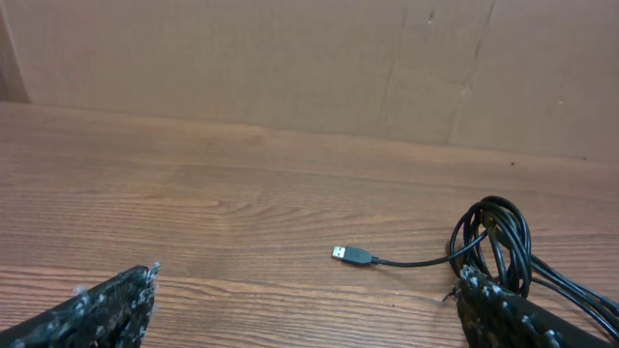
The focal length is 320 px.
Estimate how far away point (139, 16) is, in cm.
51.8
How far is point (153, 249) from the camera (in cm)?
31.8
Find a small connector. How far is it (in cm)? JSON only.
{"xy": [351, 255], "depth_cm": 33.0}
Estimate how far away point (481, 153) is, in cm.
62.0
